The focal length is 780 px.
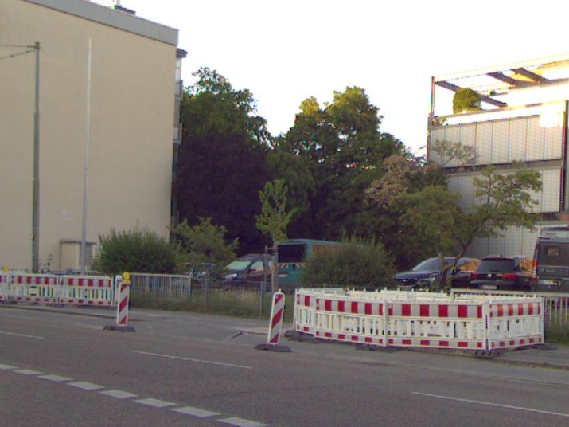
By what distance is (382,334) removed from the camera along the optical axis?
1691cm

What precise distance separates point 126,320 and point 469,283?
905 cm

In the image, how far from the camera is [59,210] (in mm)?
43849

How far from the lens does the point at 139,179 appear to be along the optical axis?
4812cm

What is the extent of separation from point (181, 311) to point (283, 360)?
1109 cm

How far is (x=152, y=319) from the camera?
66.5ft

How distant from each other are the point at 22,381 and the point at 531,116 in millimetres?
55883

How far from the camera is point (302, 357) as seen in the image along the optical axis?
42.7 ft

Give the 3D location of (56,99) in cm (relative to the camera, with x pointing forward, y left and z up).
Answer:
(4397, 1281, 606)

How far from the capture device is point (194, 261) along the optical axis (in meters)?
29.7

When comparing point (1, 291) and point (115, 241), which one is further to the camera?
point (115, 241)

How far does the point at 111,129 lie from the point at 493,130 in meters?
30.0

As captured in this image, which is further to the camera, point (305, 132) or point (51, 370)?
point (305, 132)

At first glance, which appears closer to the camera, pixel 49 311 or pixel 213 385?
pixel 213 385

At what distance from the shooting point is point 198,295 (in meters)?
26.6

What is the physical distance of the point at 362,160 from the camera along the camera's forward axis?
57.5 m

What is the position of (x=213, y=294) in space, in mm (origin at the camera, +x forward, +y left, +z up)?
(26364, 2416, -2627)

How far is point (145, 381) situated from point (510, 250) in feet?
177

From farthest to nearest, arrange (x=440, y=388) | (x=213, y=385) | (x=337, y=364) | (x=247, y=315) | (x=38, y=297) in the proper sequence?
1. (x=38, y=297)
2. (x=247, y=315)
3. (x=337, y=364)
4. (x=440, y=388)
5. (x=213, y=385)

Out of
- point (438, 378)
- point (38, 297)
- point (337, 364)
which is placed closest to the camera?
point (438, 378)

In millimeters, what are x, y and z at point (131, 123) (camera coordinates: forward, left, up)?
(47800, 9308, 5171)

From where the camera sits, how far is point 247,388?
8.68m

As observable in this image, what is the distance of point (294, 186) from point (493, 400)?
1898 inches
